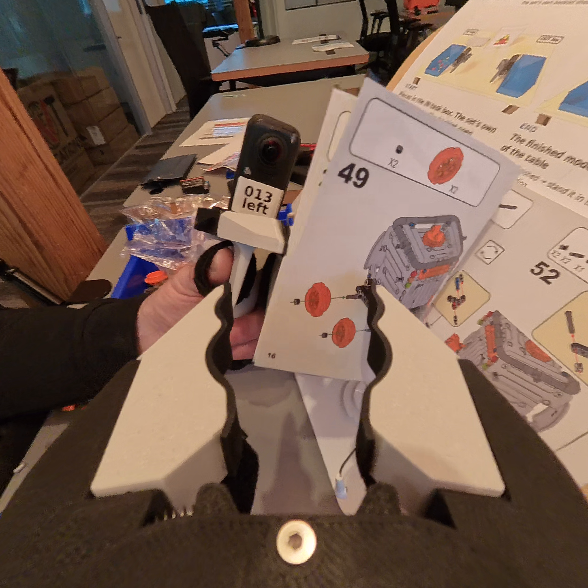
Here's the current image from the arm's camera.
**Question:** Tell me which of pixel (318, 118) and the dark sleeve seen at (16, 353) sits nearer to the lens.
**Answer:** the dark sleeve seen at (16, 353)

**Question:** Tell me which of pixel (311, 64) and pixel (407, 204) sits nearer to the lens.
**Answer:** pixel (407, 204)

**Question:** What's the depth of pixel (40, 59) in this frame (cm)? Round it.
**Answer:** 311 centimetres

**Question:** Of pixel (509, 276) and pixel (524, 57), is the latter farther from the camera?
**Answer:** yes

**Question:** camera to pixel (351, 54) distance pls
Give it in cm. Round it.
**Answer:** 165 centimetres

